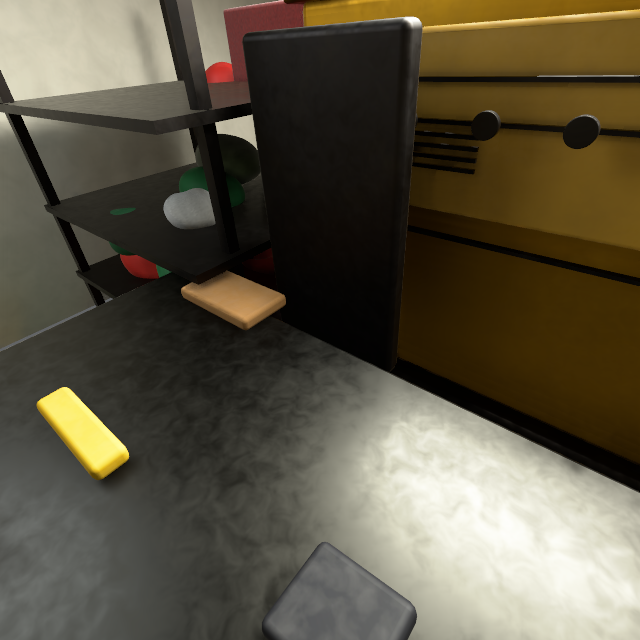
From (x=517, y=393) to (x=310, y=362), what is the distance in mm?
1229

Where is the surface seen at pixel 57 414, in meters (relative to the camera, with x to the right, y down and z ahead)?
(-0.775, 0.279, 1.148)

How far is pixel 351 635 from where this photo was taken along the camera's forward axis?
67.4 cm

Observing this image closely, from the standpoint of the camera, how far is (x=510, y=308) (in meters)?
1.780

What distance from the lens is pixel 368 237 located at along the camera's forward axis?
58.02 inches

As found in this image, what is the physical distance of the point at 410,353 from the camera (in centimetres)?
233.0

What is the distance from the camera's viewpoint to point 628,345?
1.535m

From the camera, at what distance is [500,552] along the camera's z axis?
0.833 meters

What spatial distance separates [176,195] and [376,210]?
4.113 ft

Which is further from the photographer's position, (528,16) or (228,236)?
(228,236)

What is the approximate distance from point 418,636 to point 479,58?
5.413ft

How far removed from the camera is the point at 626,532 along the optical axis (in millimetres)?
851

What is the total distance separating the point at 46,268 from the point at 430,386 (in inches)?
116.69

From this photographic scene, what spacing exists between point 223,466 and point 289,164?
114.3 cm

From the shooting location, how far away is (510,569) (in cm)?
80.6

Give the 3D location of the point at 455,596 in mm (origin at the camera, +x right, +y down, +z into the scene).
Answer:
(269, 549, 773)

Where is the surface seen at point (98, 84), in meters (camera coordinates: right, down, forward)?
(-1.632, -1.735, 2.865)

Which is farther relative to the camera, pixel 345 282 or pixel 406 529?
pixel 345 282

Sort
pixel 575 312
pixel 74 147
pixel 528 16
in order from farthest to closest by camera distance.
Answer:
pixel 74 147 → pixel 575 312 → pixel 528 16

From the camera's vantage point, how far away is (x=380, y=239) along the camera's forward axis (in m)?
1.442

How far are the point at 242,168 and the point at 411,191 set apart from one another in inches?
46.17

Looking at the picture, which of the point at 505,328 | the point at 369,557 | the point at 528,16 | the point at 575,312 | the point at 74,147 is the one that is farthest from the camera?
the point at 74,147

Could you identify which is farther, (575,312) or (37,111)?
(37,111)
